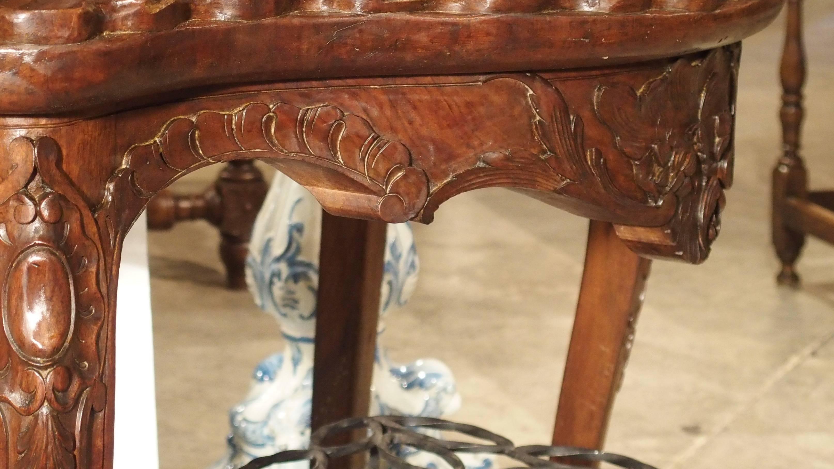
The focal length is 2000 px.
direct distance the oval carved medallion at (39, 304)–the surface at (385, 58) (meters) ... 0.23
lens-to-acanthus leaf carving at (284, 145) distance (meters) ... 1.13
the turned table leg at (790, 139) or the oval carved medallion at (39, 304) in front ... oval carved medallion
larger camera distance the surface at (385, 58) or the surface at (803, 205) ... surface at (803, 205)
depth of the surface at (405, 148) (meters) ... 1.15
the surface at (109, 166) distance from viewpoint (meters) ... 1.06
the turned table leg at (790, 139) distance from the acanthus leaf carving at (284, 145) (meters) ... 2.37
